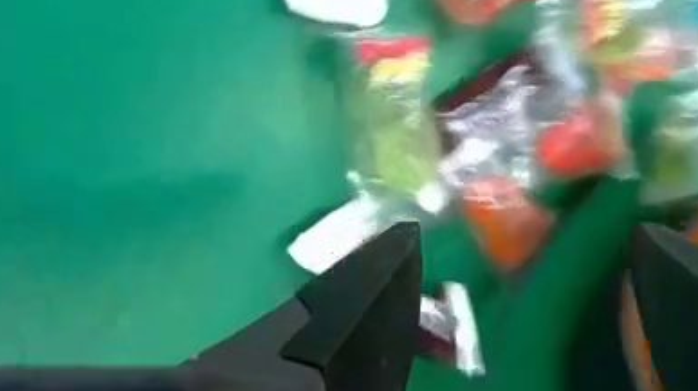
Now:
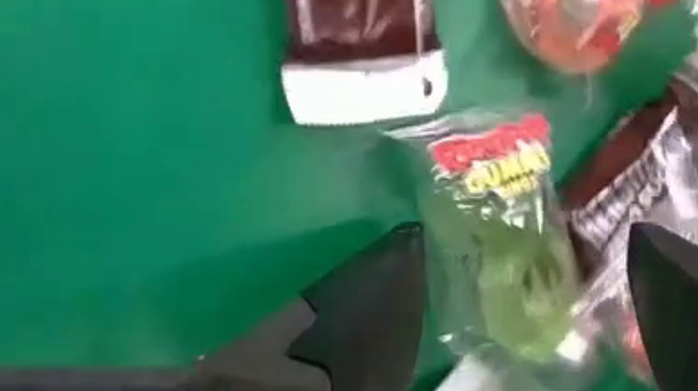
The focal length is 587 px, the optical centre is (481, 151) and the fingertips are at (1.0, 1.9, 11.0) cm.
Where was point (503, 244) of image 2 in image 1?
[392, 117]
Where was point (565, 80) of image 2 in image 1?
[456, 25]
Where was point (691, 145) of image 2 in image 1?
[530, 91]
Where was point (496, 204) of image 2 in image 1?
[391, 90]
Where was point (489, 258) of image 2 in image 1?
[382, 124]
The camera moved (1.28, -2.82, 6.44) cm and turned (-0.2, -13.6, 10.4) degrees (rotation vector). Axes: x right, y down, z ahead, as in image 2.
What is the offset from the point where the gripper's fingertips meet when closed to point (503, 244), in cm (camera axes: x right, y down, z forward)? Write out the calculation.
Match in image 1: (392, 117)
Lens distortion: small
Corrected for the turn = (392, 117) rotated by (0.2, 13.6, -10.4) degrees = (527, 119)
Parallax in y = 119 - 244 = -125 px
Pixels from centre = 119 - 151 = -32 px
Depth = (focal length * move down - pixels from centre * move ahead) / parallax = (587 * (-2.82) - (-32) * 6.44) / (-125) = (-1655.34 - (-206.08)) / (-125) = -1449.26 / (-125) = 11.6 cm
Right of the camera = (x - centre x) * depth / focal length = (503 - 481) * 11.6 / 587 = 0.4 cm
Down from the camera = (y - centre y) * depth / focal length = (244 - 151) * 11.6 / 587 = 1.8 cm
Offset = (right, down, depth) - fingertips = (0.4, 1.8, 11.6) - (1.0, 1.9, 11.0) = (-0.6, -0.1, 0.6) cm
Is that point where the fingertips would close? maybe
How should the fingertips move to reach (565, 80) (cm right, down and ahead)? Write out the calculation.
Match in image 1: (456, 25)
Lens distortion: small
Corrected for the turn = (456, 25) rotated by (0.2, 13.6, -10.4) degrees = (573, 15)
Parallax in y = 15 - 80 = -65 px
Pixels from centre = 15 - 151 = -136 px
Depth = (focal length * move down - pixels from centre * move ahead) / parallax = (587 * (-2.82) - (-136) * 6.44) / (-65) = (-1655.34 - (-875.84)) / (-65) = -779.5 / (-65) = 12.0 cm
Right of the camera = (x - centre x) * depth / focal length = (565 - 481) * 12.0 / 587 = 1.7 cm
Down from the camera = (y - centre y) * depth / focal length = (80 - 151) * 12.0 / 587 = -1.5 cm
Offset = (right, down, depth) - fingertips = (1.7, -1.5, 12.0) - (1.0, 1.9, 11.0) = (0.7, -3.4, 1.0) cm
Is that point where the fingertips would close? no
